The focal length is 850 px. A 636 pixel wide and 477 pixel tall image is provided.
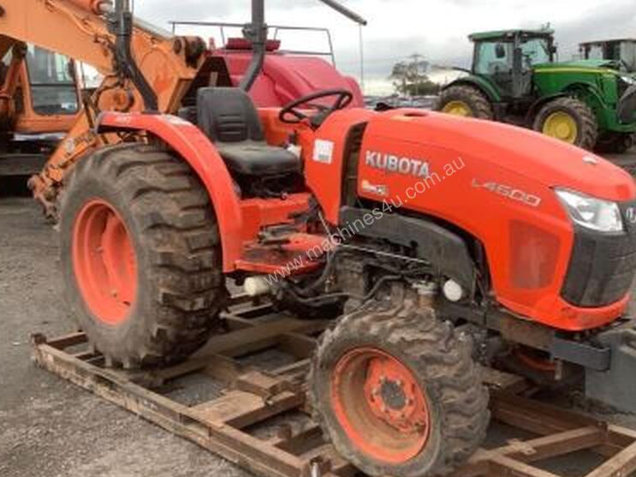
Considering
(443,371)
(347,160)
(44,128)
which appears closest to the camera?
(443,371)

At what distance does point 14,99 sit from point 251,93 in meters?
6.56

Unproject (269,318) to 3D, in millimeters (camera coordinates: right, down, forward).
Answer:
(-306, 502, 5400)

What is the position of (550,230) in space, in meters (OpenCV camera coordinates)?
(0.82, -0.03, 2.97)

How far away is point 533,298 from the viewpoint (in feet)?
10.0

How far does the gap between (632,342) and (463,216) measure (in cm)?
76

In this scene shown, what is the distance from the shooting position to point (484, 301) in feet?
10.5

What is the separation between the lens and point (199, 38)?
652 cm

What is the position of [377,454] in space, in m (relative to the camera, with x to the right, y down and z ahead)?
(0.23, 0.83, 3.27)

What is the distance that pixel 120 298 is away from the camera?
15.3ft

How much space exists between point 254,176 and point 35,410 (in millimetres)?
1578

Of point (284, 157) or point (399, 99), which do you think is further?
point (399, 99)

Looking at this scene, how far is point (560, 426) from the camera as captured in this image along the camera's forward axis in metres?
3.67

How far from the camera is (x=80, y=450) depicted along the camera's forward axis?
3.81 meters

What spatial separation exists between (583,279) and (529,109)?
13008 mm

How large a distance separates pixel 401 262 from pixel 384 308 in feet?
0.78

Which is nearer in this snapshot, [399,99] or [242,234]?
[242,234]

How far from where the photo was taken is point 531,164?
303cm

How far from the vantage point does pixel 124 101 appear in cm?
678

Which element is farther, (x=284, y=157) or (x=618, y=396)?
(x=284, y=157)

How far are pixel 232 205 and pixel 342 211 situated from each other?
57 cm

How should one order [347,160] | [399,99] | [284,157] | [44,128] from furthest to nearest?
[399,99] → [44,128] → [284,157] → [347,160]

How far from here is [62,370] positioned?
4.66 m
